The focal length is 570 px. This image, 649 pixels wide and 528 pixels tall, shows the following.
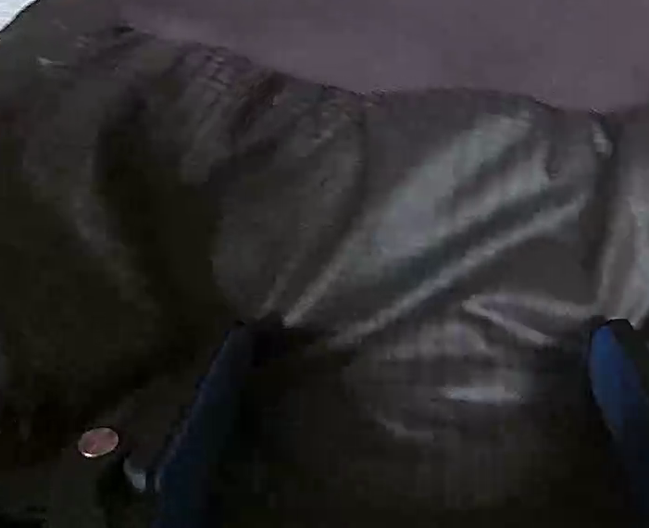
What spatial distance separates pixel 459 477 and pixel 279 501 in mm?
32

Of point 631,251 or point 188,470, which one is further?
point 631,251

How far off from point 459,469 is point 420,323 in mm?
30

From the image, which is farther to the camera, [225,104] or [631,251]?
[225,104]

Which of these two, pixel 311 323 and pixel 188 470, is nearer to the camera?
pixel 188 470

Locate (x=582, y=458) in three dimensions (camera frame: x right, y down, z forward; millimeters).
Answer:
(46, 38, 94)

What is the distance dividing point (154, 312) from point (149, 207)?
25 mm

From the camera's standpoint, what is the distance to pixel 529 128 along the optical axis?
11.7 centimetres

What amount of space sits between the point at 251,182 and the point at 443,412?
0.064 m

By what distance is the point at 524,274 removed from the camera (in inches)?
4.35

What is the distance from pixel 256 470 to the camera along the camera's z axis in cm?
10.1

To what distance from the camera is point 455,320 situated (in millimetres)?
111

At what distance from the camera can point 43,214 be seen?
0.381 feet

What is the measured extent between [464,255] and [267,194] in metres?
0.045

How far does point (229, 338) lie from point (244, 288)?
0.020 meters

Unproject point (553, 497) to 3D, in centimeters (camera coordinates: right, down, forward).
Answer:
(3.9, 4.3, 9.1)

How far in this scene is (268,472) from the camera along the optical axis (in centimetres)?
10.1

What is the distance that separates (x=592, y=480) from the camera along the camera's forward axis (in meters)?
0.091

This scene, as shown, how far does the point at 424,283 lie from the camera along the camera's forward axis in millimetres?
113

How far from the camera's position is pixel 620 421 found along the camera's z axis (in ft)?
0.271

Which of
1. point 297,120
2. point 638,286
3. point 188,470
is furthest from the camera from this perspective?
point 297,120

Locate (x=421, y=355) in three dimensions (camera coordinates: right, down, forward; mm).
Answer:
(19, 18, 110)

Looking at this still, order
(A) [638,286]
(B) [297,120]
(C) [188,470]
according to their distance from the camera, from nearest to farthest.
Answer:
(C) [188,470] < (A) [638,286] < (B) [297,120]
